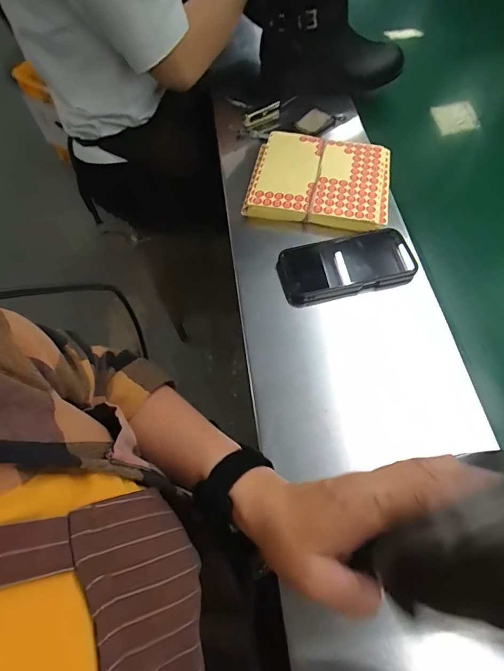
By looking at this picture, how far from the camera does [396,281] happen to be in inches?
19.83

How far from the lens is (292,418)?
418 millimetres

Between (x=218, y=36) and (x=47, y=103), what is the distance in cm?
86.4

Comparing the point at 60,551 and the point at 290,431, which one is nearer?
the point at 60,551

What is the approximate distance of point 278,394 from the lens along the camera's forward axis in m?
0.43

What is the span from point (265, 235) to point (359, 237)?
13.0 cm

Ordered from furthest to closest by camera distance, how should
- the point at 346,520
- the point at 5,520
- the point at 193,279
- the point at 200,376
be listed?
1. the point at 200,376
2. the point at 193,279
3. the point at 346,520
4. the point at 5,520

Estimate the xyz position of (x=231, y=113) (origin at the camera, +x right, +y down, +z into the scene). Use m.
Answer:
(-0.036, -0.390, 0.688)

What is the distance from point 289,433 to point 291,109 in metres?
0.57

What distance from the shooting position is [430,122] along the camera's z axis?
1.96 m

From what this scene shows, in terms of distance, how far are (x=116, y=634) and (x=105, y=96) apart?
81.1 centimetres

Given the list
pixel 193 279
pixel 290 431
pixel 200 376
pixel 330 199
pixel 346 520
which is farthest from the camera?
pixel 200 376

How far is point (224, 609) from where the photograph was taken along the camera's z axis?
0.34m

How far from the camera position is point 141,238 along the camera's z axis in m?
0.89

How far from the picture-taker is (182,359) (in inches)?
49.68

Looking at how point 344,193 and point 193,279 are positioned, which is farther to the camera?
point 193,279

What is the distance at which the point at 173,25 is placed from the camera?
1.871ft

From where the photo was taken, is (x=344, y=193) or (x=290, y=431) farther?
(x=344, y=193)

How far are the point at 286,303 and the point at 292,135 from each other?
11.45 inches

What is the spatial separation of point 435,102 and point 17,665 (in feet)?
7.64

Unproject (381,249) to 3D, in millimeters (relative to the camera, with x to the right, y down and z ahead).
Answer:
(172, -114, 518)

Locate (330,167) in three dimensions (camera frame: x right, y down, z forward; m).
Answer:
(0.114, -0.244, 0.568)

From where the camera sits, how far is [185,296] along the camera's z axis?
1062 mm
